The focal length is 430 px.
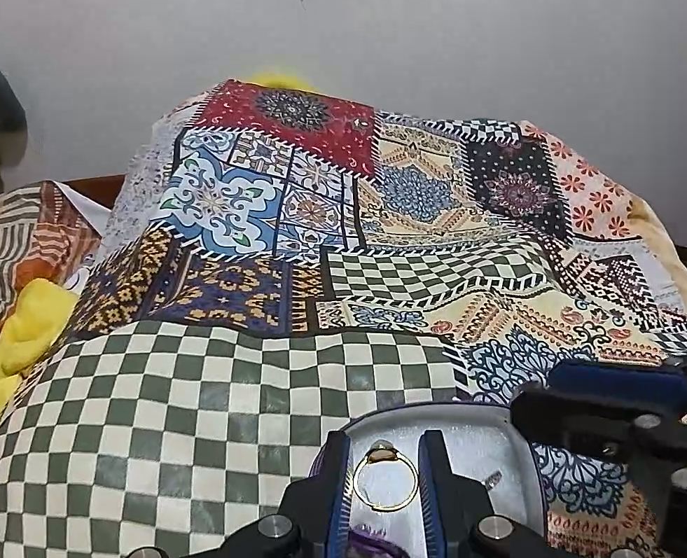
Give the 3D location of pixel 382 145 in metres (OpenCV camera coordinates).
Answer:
(0.053, -0.194, 0.601)

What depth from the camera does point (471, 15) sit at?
110.0 cm

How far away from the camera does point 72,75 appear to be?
107.1cm

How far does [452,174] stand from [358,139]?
5.68 inches

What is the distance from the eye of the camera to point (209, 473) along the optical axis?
0.166 m

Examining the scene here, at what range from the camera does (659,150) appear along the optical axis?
1.381m

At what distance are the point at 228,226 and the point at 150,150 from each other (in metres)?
0.189

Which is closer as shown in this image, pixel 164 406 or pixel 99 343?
pixel 164 406

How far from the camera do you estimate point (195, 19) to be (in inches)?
41.41

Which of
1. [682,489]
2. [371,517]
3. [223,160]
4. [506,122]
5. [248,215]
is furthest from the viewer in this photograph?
[506,122]

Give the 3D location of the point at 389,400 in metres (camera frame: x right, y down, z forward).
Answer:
(0.023, 0.061, 0.211)

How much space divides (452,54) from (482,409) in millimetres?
1290

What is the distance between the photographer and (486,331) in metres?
0.254

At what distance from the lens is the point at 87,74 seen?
3.550 feet

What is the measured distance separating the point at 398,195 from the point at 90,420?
0.443 metres

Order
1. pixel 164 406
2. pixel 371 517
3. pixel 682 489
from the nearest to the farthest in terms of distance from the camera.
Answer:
pixel 682 489 < pixel 371 517 < pixel 164 406

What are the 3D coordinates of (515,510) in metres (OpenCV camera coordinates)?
(0.071, 0.095, 0.150)

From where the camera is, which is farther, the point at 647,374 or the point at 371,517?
the point at 371,517

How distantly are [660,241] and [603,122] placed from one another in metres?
1.060

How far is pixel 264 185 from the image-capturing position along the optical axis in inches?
17.36

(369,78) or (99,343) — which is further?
(369,78)

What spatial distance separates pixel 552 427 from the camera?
11.5cm

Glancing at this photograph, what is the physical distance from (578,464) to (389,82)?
4.186 ft
